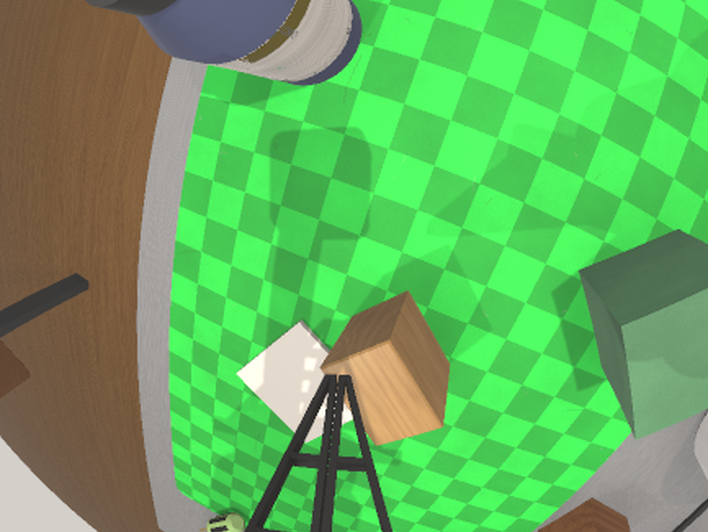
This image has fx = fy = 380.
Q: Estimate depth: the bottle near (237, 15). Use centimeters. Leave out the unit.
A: 7.4
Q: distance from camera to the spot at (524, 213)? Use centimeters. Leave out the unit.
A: 14.3
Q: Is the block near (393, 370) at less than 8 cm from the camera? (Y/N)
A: N.
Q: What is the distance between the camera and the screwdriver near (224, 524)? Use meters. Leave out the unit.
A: 0.262
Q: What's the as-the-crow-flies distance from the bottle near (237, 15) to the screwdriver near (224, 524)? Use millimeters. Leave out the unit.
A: 347
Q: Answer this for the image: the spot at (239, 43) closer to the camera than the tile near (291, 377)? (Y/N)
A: Y.
